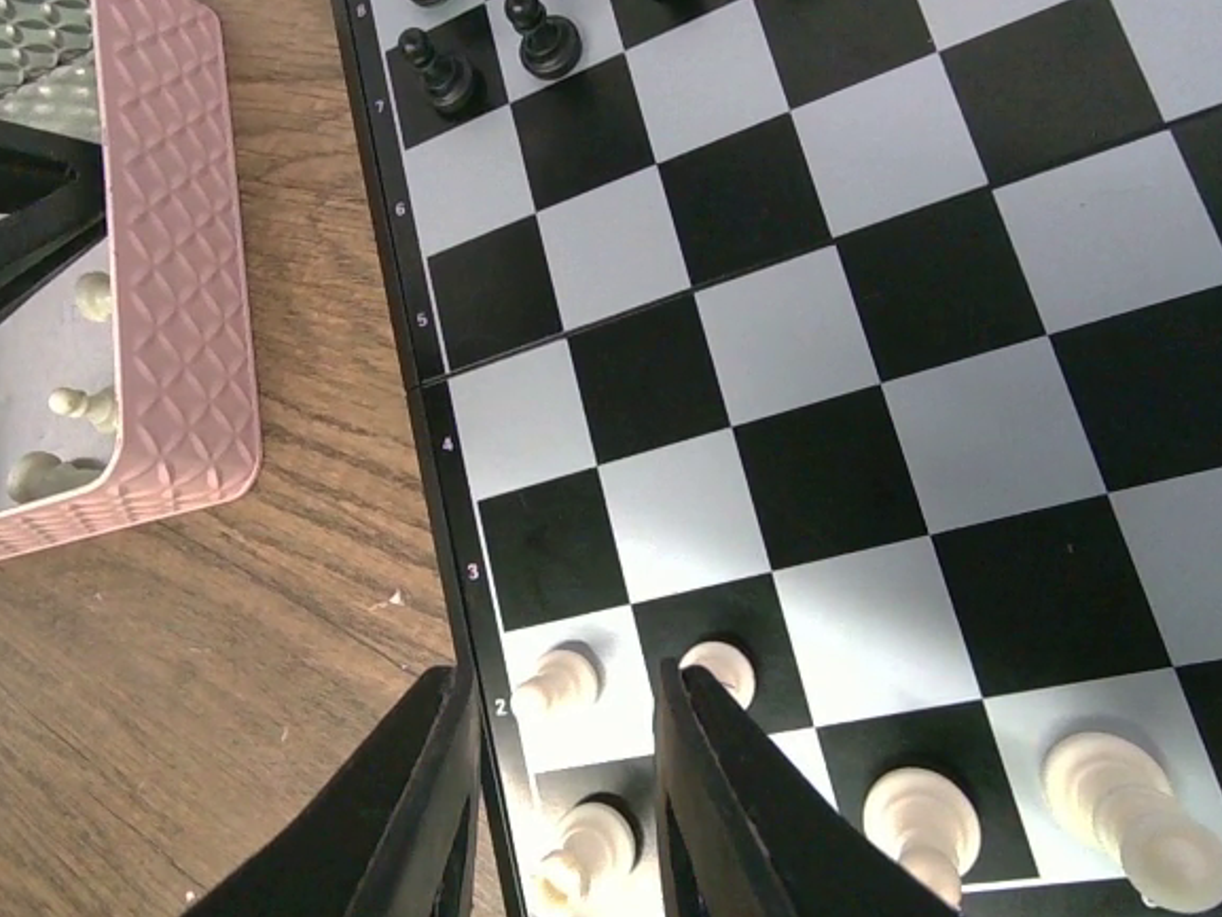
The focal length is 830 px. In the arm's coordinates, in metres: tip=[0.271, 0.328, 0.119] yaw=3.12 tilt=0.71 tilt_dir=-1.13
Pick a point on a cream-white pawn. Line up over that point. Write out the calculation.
Cream-white pawn: pixel (1108, 788)
Where the gripper would land: (713, 651)
Gap right in the picture ≈ 0.066 m
Gap up in the picture ≈ -0.019 m
Picture right, in the arm's axes = (cos(yaw), sin(yaw)) = (cos(3.12), sin(3.12)) = (-1.000, 0.022)
Picture up, in the arm's axes = (-sin(yaw), cos(yaw)) = (-0.022, -1.000)
Move = gap right * picture right + gap up * picture up = 0.066 * (-1.000, 0.022) + (-0.019) * (-0.022, -1.000) = (-0.066, 0.020) m
New position = tip + move = (0.271, 0.328) + (-0.066, 0.020) = (0.205, 0.348) m
Length of the move = sqrt((-0.066)^2 + 0.020^2) = 0.069 m
Lined up before moving (within 0.02 m)? 0.069 >= 0.02, so no
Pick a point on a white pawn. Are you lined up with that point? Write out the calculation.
White pawn: pixel (96, 407)
Where the gripper would land: (713, 651)
Gap right in the picture ≈ -0.184 m
Gap up in the picture ≈ 0.066 m
Picture right, in the arm's axes = (cos(yaw), sin(yaw)) = (cos(3.12), sin(3.12)) = (-1.000, 0.022)
Picture up, in the arm's axes = (-sin(yaw), cos(yaw)) = (-0.022, -1.000)
Move = gap right * picture right + gap up * picture up = -0.184 * (-1.000, 0.022) + 0.066 * (-0.022, -1.000) = (0.183, -0.070) m
New position = tip + move = (0.271, 0.328) + (0.183, -0.070) = (0.454, 0.258) m
Length of the move = sqrt(0.183^2 + (-0.070)^2) = 0.196 m
Lined up (within 0.02 m)? 0.196 >= 0.02, so no
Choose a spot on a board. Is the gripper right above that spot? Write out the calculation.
Board: pixel (812, 316)
Where the gripper would land: (713, 651)
Gap right in the picture ≈ 0.024 m
Gap up in the picture ≈ 0.071 m
Picture right, in the arm's axes = (cos(yaw), sin(yaw)) = (cos(3.12), sin(3.12)) = (-1.000, 0.022)
Picture up, in the arm's axes = (-sin(yaw), cos(yaw)) = (-0.022, -1.000)
Move = gap right * picture right + gap up * picture up = 0.024 * (-1.000, 0.022) + 0.071 * (-0.022, -1.000) = (-0.026, -0.070) m
New position = tip + move = (0.271, 0.328) + (-0.026, -0.070) = (0.245, 0.258) m
Length of the move = sqrt((-0.026)^2 + (-0.070)^2) = 0.075 m
Lined up (within 0.02 m)? 0.075 >= 0.02, so no
